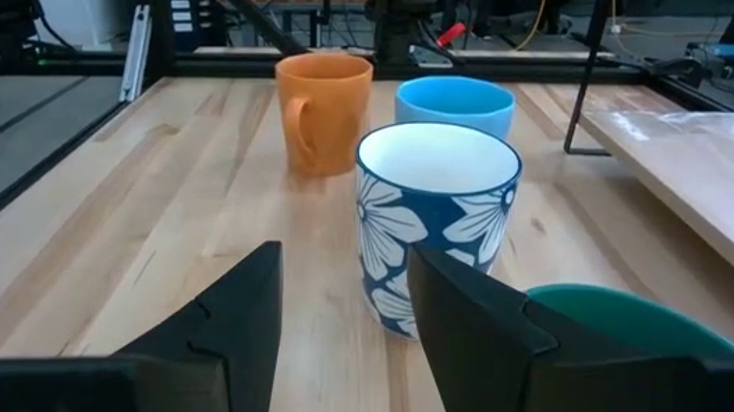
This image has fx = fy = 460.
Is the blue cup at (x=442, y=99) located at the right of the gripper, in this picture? yep
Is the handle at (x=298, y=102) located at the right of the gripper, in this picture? nope
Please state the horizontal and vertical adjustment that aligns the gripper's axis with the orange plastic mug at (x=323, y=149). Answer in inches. 0.1 left and 2.4 down
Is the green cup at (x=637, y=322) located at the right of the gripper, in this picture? yep
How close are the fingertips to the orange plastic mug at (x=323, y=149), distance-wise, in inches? 12.2
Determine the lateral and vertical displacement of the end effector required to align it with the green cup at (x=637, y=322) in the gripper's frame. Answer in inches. 3.8 right and 1.6 down
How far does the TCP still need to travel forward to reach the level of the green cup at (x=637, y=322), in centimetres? 2.9
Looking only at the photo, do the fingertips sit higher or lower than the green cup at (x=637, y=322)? higher
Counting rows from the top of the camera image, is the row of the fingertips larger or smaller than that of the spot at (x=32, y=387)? smaller
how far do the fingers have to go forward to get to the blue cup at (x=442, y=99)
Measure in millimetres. 289
